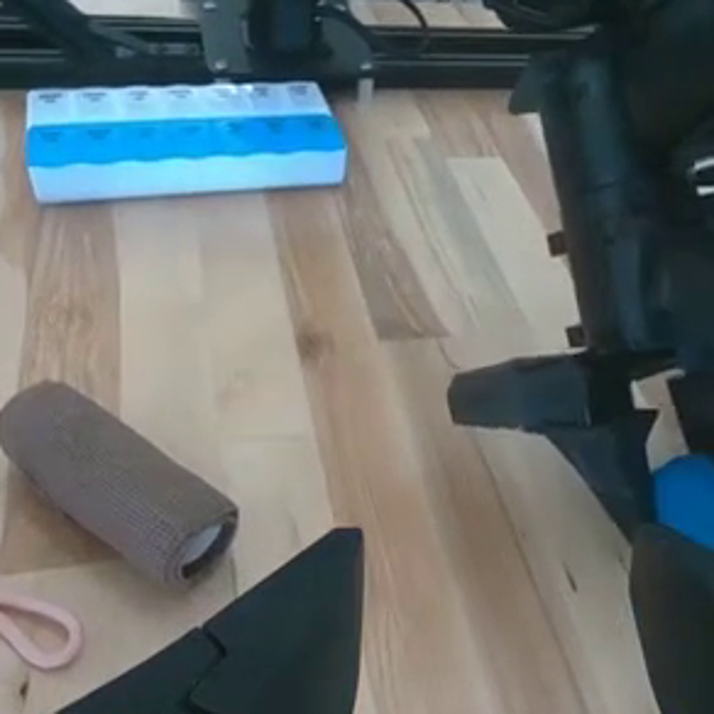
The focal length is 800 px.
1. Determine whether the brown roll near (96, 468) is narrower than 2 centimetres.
No
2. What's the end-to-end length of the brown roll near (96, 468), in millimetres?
Roughly 106 millimetres
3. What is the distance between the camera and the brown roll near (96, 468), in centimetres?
Roughly 30.8 centimetres
